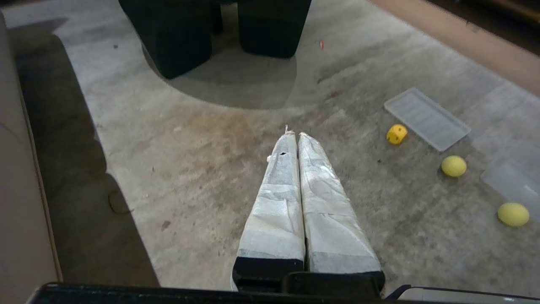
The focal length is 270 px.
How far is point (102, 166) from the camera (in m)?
0.85
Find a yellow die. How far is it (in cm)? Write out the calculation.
Pixel: (396, 134)
Edge pixels: (389, 142), (403, 126)
Apparent span = √((403 - 389)² + (142 - 126)²) = 21 px
Real span ≈ 7.0 cm
Distance from the camera = focal length · real span / apparent span = 270 · 7.0 / 21 = 90.0 cm
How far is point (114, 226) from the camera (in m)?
0.74
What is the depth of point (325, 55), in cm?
123.2
